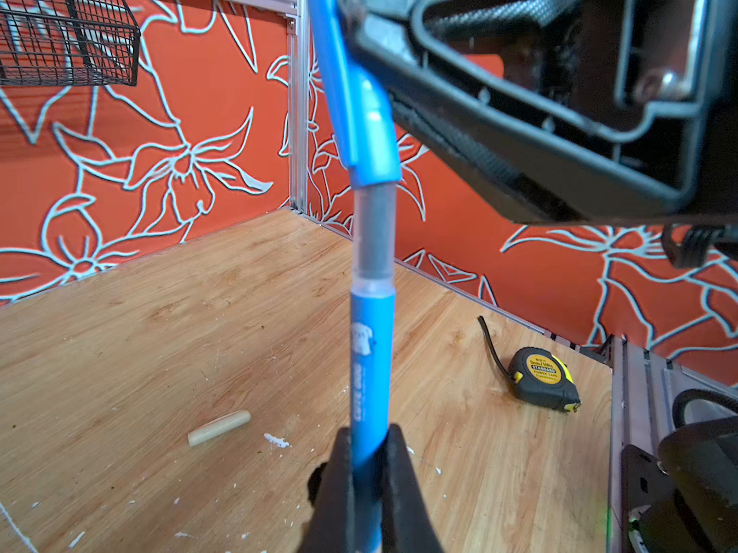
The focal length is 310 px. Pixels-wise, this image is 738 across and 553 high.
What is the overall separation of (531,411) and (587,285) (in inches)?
10.07

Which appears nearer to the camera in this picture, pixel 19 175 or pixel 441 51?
pixel 441 51

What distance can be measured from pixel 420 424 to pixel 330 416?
10.3 cm

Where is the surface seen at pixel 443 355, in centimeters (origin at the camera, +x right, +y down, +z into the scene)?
(10.6, 10.3, 44.7)

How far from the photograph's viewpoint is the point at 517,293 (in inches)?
23.58

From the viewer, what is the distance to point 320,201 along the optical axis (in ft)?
2.643

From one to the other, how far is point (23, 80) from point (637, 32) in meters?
0.473

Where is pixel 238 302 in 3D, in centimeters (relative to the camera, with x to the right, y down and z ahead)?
(-20.3, 3.8, 48.1)

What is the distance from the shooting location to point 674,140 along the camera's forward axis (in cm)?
6.6

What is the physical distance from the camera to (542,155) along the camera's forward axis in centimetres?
7.0

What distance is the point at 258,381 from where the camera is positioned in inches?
14.83

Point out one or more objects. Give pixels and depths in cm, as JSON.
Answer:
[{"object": "blue pen cap", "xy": [361, 120], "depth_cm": 6.8}, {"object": "tan cap", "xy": [219, 428], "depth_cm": 31.9}]

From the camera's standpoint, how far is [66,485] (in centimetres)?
27.3

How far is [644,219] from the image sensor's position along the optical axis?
7.4 cm

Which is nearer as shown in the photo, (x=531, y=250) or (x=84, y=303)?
(x=84, y=303)

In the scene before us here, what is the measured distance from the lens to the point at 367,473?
0.288 feet

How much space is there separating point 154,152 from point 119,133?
0.179 ft

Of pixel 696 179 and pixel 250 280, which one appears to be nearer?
pixel 696 179
